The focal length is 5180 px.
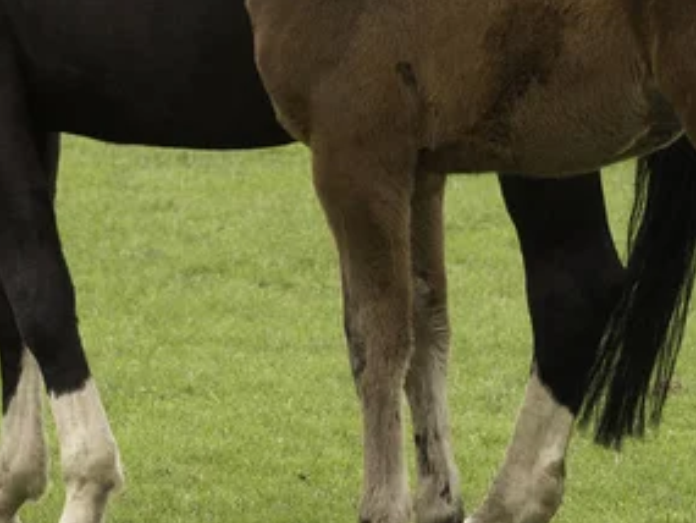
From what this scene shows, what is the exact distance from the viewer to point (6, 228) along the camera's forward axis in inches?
562

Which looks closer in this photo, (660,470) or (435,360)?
(435,360)

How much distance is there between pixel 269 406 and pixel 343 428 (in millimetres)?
606

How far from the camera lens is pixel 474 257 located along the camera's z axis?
2306cm

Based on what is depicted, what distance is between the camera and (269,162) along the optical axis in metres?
26.6

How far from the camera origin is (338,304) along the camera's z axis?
2143 centimetres

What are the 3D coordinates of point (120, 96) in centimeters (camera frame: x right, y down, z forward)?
(-64, -46, 1455)

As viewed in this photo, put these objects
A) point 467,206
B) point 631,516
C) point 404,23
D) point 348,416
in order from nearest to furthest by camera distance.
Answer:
point 404,23 → point 631,516 → point 348,416 → point 467,206

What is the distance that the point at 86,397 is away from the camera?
14.1 meters

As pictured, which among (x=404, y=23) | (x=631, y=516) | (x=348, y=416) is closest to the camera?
(x=404, y=23)

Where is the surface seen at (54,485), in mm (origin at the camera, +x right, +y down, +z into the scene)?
(-966, 736, 17073)

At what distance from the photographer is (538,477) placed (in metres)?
14.2

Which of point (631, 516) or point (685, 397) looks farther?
point (685, 397)

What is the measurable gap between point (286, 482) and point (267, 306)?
5.20 metres

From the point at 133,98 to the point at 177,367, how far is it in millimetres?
5107

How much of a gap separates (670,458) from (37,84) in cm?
322

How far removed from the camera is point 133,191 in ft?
83.3

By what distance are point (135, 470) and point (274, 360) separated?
3.13m

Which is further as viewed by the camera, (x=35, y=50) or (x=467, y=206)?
(x=467, y=206)

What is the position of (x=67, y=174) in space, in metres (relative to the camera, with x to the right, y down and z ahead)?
(-1.41, -0.44, 25.98)

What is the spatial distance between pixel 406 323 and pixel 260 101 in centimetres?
185

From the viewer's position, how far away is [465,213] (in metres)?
24.6

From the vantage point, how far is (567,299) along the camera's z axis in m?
14.4
